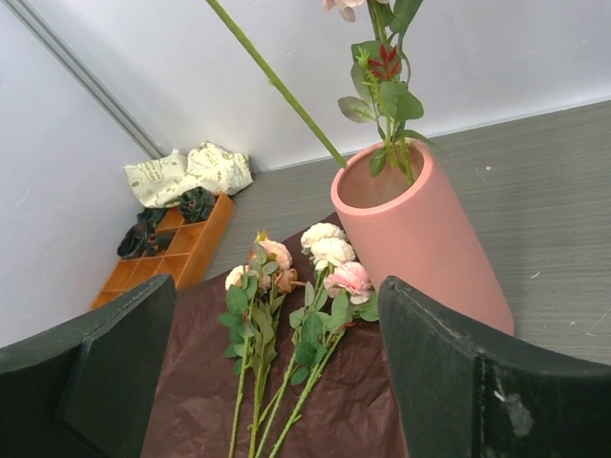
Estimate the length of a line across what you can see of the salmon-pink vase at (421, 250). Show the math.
Real span ~ 9.5 cm
Edge pixels: (371, 276), (471, 226)
Span in pixels = sqrt((471 - 371)**2 + (276 - 226)**2) = 112 px
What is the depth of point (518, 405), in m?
0.062
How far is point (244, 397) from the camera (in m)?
0.596
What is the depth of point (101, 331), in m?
0.092
